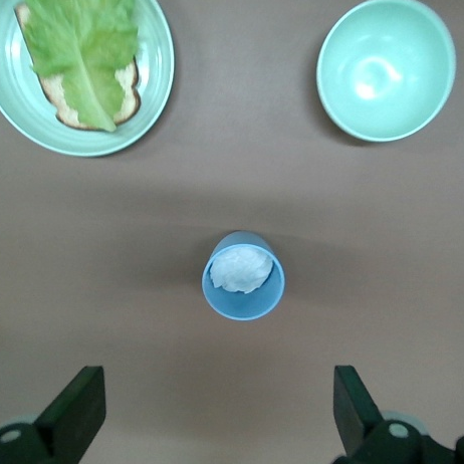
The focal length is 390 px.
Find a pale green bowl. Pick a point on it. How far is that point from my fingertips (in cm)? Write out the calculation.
Where the fingertips would meet: at (220, 374), depth ≈ 16.4 cm
Pale green bowl: at (386, 71), depth ≈ 41.8 cm
Forward = object depth − fingertip depth = 41.8 − 16.4 = 25.4 cm
Right of the fingertips ≈ 16.3 cm
Down from the fingertips ≈ -23.1 cm
Total distance = √(forward² + right² + down²) = √(25.4² + 16.3² + (-23.1)²) = 38.0 cm
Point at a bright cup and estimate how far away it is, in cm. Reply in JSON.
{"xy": [236, 305], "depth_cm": 41.3}
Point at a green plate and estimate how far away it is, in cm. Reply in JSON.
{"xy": [11, 79], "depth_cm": 41.1}
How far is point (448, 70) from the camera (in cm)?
38.3
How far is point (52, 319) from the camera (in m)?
0.49
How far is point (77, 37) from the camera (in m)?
0.39
